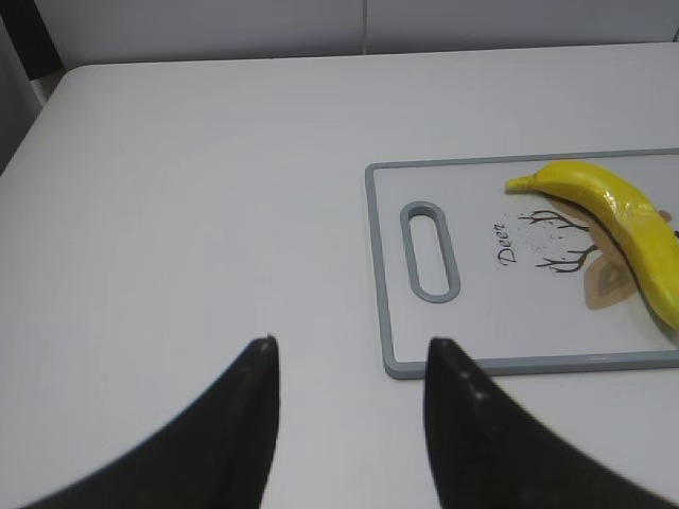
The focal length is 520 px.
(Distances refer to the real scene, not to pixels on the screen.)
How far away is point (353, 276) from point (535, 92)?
33.2cm

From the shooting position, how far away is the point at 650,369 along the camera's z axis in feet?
1.208

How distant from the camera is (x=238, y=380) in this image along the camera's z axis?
0.095 meters

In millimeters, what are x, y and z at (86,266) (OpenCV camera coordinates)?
(-218, 23, 448)

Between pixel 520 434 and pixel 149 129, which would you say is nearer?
pixel 520 434

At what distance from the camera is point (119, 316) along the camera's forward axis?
1.353 ft

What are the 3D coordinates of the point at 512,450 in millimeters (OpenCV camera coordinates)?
(24, 30, 74)

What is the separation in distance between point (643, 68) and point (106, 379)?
0.650 m

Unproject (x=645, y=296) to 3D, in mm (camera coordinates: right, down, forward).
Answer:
(231, 44, 400)

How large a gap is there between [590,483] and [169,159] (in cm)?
53.2

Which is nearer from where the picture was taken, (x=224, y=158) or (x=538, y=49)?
(x=224, y=158)

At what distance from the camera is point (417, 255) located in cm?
43.9

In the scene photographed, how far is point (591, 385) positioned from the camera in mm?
362

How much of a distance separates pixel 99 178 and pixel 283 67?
0.868 ft

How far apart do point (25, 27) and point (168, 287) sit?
42.8 centimetres

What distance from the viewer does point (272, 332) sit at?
39.7 cm

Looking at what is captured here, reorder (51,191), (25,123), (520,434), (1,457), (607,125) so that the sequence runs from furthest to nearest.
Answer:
(25,123), (607,125), (51,191), (1,457), (520,434)

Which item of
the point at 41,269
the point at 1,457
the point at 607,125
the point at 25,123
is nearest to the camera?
the point at 1,457

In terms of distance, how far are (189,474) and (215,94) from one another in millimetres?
601

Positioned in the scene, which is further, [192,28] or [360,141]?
[192,28]

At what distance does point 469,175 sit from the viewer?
1.638 feet

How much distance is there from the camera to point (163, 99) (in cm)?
61.9

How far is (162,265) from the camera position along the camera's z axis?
446mm
